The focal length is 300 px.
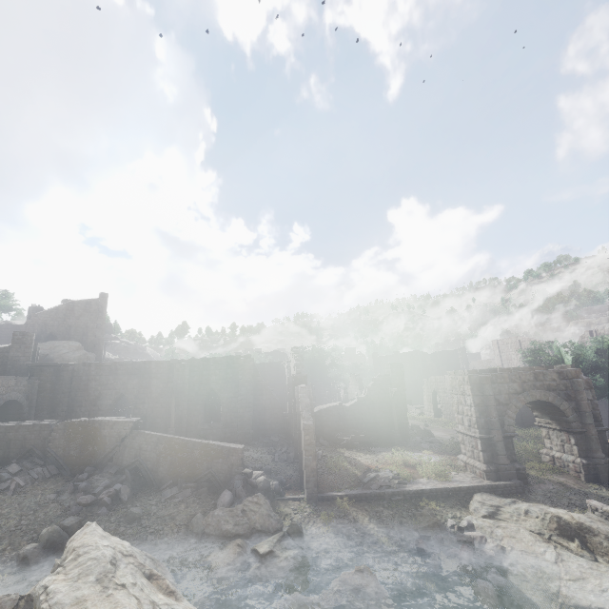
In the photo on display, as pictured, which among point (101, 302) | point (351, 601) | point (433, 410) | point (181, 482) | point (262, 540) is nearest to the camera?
point (351, 601)

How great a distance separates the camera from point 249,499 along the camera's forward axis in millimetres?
14258

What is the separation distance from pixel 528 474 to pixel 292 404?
1472 centimetres

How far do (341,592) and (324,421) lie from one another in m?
17.2

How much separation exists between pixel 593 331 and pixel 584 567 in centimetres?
5412

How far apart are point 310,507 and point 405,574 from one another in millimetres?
5064

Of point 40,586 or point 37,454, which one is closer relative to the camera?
point 40,586

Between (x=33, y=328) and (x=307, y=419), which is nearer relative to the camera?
(x=307, y=419)

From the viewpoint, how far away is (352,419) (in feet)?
90.8

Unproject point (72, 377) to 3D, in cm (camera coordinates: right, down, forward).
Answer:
(-1978, 622, 2600)

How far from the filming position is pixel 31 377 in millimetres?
23750

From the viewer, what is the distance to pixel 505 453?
57.0 ft

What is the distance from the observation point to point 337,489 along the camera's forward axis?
54.3ft

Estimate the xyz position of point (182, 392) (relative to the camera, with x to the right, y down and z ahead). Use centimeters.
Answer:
(-1057, 761, 2633)

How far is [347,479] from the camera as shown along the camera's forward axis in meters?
17.9

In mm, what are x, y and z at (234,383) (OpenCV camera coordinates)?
(-6277, 7046, 27328)

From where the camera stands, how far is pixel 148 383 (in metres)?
26.5

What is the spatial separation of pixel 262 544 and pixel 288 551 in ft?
3.70

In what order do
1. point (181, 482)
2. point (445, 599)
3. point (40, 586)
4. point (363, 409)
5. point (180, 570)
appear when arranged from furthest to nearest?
point (363, 409) > point (181, 482) > point (180, 570) > point (445, 599) > point (40, 586)

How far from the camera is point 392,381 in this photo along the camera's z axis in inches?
1129

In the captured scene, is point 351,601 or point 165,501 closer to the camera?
point 351,601

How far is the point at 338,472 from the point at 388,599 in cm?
840

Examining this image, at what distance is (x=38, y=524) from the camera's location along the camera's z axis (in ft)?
42.7
